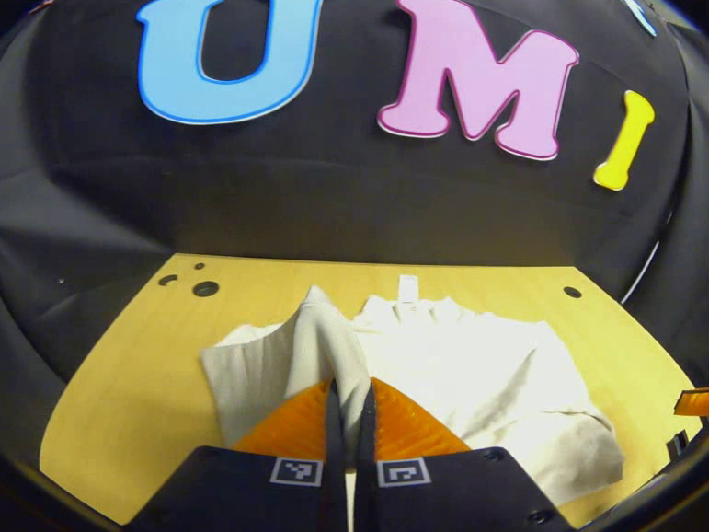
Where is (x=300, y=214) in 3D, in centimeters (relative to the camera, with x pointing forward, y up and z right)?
(54.1, 10.9, -10.3)

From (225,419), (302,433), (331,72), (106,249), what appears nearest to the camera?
(302,433)

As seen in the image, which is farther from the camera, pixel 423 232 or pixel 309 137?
pixel 423 232

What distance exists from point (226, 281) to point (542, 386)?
57.3cm

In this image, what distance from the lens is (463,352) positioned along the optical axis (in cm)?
40.6

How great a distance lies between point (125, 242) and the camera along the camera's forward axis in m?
0.522

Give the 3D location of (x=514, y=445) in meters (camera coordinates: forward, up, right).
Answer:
(0.237, -0.235, 0.180)

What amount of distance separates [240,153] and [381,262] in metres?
0.383

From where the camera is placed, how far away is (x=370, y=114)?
1.336 ft

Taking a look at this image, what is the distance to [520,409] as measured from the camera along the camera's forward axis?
277mm

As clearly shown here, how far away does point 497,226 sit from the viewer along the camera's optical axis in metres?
0.573

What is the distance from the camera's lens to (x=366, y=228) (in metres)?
0.573

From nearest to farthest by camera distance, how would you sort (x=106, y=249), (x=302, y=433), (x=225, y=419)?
(x=302, y=433) → (x=225, y=419) → (x=106, y=249)

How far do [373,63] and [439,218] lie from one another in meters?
0.347

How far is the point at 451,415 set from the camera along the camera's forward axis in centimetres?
30.1

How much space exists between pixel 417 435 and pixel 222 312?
1.468 ft

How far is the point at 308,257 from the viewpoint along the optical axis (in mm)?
619

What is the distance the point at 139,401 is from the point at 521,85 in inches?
31.62

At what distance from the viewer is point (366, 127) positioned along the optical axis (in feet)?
1.387

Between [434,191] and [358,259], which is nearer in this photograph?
[434,191]

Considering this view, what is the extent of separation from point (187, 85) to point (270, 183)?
251 mm

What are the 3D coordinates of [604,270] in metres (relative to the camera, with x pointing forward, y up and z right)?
(0.631, -0.026, 0.729)

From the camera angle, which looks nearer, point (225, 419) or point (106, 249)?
point (225, 419)
